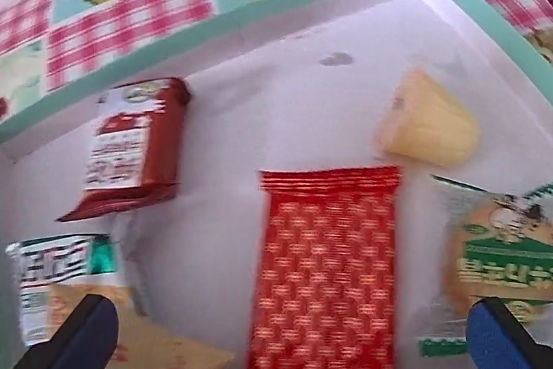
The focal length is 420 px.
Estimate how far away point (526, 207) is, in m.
0.151
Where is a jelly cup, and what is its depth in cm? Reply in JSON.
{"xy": [424, 124], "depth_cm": 16.8}
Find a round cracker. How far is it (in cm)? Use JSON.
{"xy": [508, 261], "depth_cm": 14.1}
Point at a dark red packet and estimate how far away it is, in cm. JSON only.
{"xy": [130, 151], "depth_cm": 18.5}
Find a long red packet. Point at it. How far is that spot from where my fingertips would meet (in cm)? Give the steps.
Where the fingertips would meet: pixel (292, 290), depth ~ 12.9 cm
Long red packet: pixel (320, 309), depth ~ 15.5 cm
Ahead = object depth - fingertip depth = 15.5 - 12.9 = 2.6 cm
Right of the fingertips ~ 1.1 cm
Down from the fingertips ~ 1.5 cm
Total distance = sqrt(ahead**2 + right**2 + down**2) = sqrt(2.6**2 + 1.1**2 + 1.5**2) = 3.2 cm
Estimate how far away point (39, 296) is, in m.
0.153
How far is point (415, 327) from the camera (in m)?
0.155
